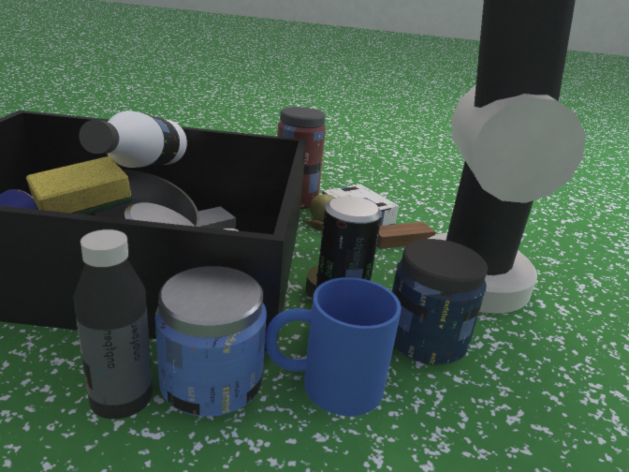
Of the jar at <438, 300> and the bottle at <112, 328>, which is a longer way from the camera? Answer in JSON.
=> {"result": "jar"}
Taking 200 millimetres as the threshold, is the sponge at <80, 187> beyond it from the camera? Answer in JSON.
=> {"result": true}
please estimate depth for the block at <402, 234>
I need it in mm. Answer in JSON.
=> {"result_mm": 689}
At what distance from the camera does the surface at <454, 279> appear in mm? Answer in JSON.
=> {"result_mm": 441}
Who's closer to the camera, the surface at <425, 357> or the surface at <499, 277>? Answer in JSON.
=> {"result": "surface at <425, 357>"}
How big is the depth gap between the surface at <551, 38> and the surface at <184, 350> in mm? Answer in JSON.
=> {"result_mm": 98}
